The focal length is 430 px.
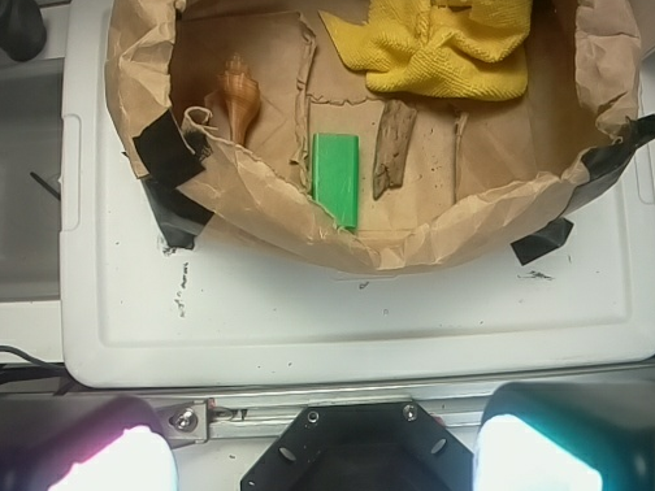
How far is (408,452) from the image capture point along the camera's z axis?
24.3 cm

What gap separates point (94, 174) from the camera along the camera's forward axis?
291 mm

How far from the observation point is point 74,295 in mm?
280

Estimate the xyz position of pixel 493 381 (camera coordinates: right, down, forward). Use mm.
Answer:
(110, 90, 281)

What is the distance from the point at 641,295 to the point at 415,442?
189mm

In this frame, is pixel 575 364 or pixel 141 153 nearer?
pixel 141 153

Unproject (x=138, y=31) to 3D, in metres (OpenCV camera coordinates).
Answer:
(-0.083, -0.095, 0.185)

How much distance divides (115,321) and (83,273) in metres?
0.040

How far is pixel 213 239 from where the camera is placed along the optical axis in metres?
0.286

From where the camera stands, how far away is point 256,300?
0.283 meters

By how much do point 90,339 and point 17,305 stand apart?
0.065m

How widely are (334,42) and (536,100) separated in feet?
0.469

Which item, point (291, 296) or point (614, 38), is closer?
point (614, 38)

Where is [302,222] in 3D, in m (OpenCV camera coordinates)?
(-0.010, -0.009, 0.176)

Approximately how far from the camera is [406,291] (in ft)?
0.942

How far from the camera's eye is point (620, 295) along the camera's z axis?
0.957 ft

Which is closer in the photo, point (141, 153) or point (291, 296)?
point (141, 153)

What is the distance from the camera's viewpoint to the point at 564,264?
293 millimetres

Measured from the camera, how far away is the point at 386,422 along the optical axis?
0.256 m

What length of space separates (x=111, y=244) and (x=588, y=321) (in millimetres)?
330

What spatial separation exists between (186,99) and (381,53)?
135 mm
